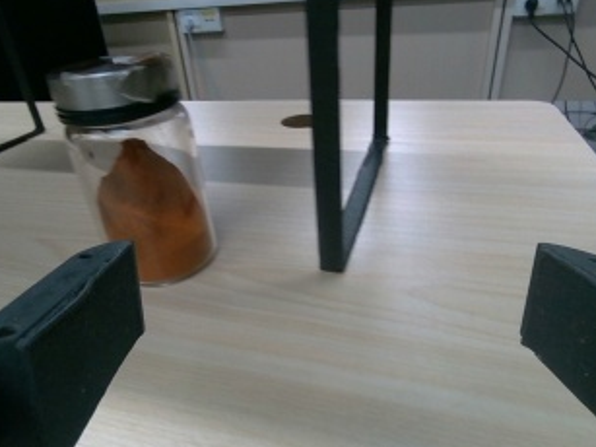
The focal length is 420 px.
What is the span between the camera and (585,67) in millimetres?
1238

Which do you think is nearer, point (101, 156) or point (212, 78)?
point (101, 156)

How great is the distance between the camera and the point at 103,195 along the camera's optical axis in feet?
0.51

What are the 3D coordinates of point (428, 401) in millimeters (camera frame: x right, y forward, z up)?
(40, 129, -54)

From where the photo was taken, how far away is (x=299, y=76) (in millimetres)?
1570

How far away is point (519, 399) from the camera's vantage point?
0.13 metres

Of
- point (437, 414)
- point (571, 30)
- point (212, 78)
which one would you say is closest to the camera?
point (437, 414)

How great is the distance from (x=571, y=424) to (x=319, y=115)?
11.9cm

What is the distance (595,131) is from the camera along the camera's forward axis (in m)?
1.31

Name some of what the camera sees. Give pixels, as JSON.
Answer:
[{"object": "orange jar", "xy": [132, 168]}]

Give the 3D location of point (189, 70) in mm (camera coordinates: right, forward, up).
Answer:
(-446, 1727, 625)

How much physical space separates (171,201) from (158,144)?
23mm

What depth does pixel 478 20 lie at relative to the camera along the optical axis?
1277 millimetres

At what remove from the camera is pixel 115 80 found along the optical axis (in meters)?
0.14

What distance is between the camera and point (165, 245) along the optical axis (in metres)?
0.17

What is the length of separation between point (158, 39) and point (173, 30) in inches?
3.44

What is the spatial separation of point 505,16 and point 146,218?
140.3cm
